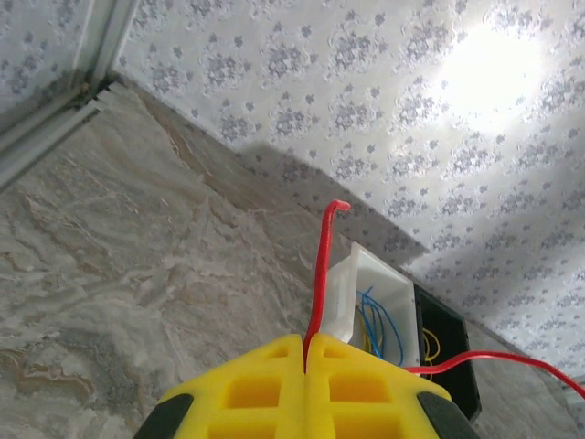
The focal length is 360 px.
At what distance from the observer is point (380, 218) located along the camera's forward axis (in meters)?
0.618

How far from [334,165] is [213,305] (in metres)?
0.282

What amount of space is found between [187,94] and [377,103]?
0.268m

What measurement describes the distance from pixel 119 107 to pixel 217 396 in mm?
494

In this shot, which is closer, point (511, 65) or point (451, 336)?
point (511, 65)

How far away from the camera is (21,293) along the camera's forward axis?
297 millimetres

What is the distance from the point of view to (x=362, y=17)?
0.414 metres

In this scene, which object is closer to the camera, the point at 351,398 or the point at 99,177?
the point at 351,398

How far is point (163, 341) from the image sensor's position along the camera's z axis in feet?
1.140

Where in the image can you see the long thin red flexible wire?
(319, 274)

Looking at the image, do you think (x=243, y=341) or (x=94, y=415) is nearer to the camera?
(x=94, y=415)

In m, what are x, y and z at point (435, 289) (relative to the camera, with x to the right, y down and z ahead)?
(0.280, 0.140, 0.723)

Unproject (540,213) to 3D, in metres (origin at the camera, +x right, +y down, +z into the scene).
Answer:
(0.386, -0.010, 0.562)

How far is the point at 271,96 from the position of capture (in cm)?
49.6

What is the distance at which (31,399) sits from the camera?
0.876 ft

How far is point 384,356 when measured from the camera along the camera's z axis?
483 millimetres

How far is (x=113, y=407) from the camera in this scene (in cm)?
29.5

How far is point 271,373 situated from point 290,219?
491 millimetres
